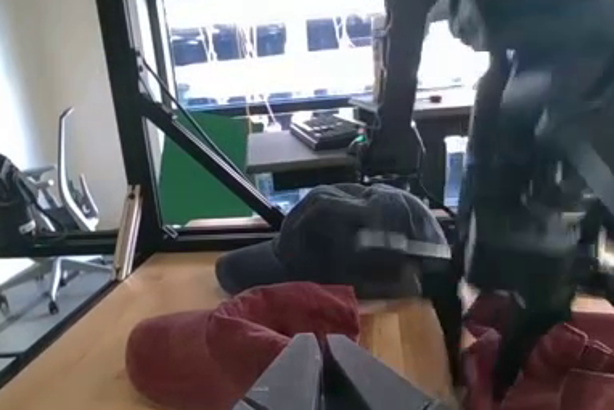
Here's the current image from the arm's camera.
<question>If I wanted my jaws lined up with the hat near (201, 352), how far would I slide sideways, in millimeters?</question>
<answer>Should be 70 mm left.</answer>
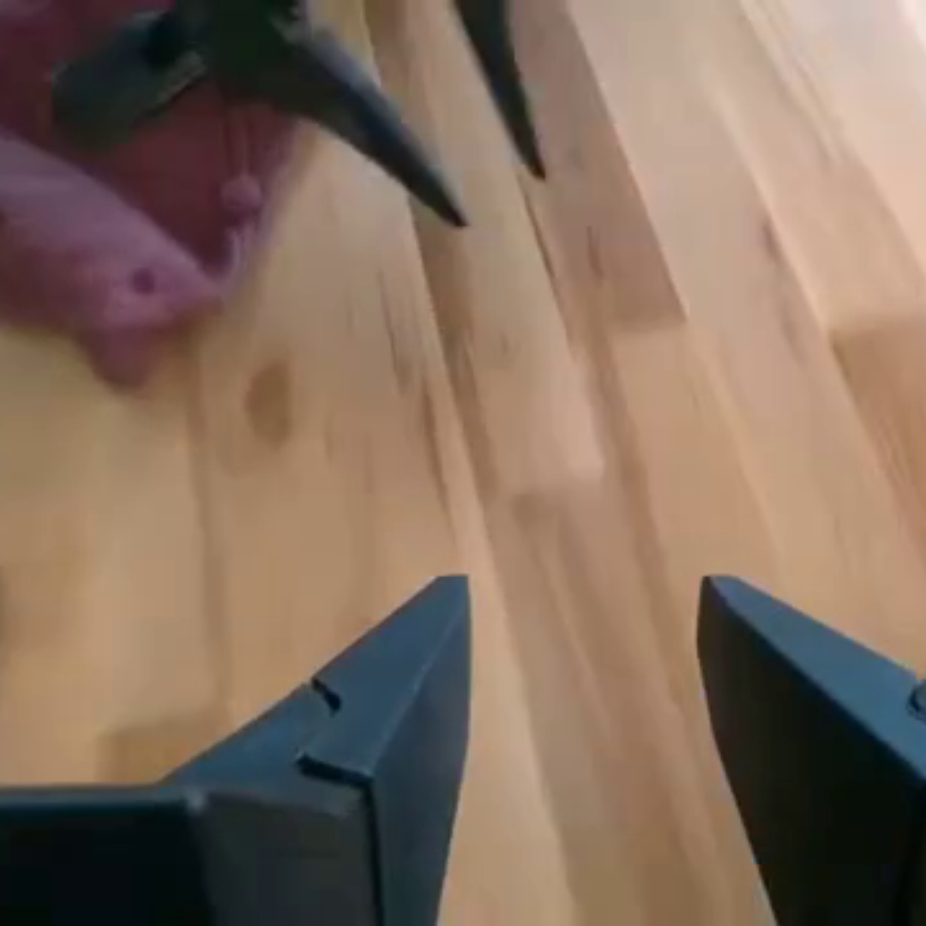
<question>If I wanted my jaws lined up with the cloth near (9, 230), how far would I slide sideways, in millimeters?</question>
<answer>Should be 182 mm left.</answer>
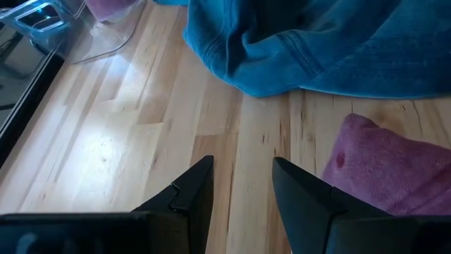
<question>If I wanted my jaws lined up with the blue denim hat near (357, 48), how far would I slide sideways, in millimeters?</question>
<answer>Should be 88 mm right.</answer>
